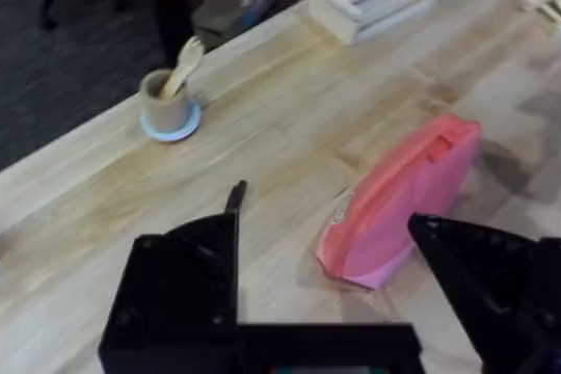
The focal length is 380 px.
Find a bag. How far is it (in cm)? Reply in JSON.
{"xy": [398, 203], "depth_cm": 36.4}
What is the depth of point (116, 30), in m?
1.957
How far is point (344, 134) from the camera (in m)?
0.511
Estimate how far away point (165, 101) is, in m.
0.465
